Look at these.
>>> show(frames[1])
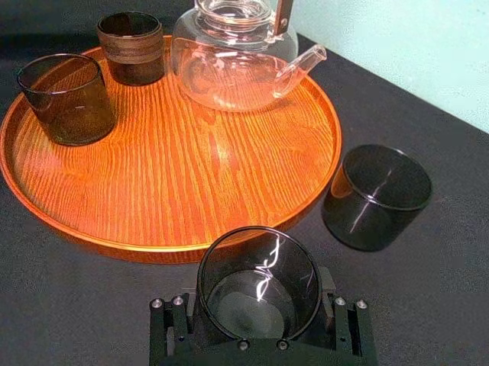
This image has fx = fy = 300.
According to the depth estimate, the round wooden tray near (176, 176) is 27 cm from the camera.
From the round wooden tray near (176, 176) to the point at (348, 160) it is 15 cm.
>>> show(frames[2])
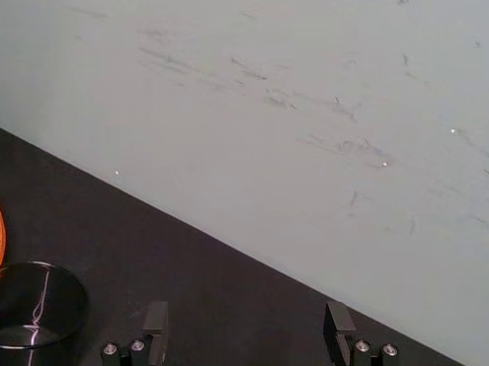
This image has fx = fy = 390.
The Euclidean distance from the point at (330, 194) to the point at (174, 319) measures 19 cm.
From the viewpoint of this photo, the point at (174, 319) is 31 cm away.
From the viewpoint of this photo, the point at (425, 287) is 39 cm away.
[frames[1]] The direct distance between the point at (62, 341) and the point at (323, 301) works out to 16 cm.
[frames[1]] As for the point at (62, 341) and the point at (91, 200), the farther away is the point at (91, 200).
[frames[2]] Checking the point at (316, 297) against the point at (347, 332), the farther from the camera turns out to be the point at (316, 297).
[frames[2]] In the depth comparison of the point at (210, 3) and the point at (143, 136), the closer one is the point at (210, 3).
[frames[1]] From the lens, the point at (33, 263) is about 21 cm away.
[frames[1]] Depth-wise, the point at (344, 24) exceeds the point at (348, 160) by 21 cm.
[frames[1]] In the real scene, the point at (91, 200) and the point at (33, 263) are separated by 6 cm, point to point.
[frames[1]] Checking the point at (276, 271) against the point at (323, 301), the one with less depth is the point at (323, 301).
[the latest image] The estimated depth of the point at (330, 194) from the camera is 39 cm.
